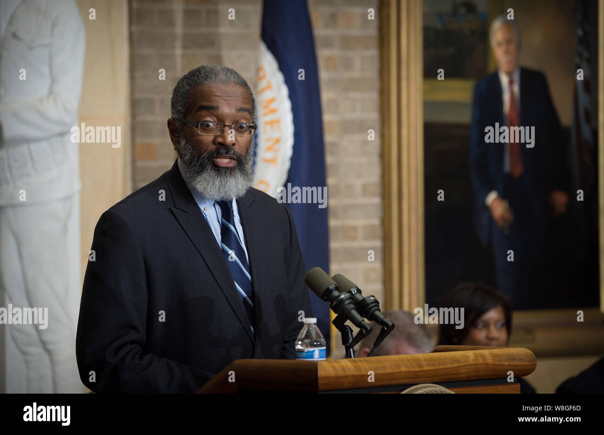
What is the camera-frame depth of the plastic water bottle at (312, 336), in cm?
760.1
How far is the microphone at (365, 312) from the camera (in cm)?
742.1
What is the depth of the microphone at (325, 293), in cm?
742.9
